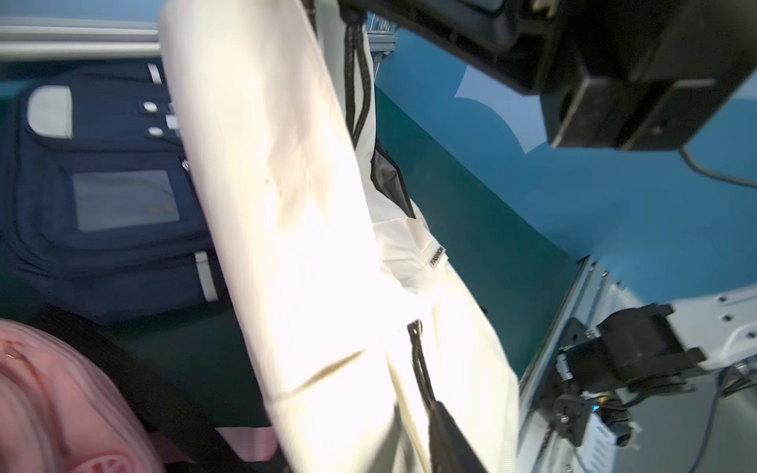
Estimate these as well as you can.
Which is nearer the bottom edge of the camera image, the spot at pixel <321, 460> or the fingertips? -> The spot at pixel <321, 460>.
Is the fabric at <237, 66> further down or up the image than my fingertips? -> Up.
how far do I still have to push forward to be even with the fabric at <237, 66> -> Approx. 1.7 cm.
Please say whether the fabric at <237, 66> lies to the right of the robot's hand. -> No.
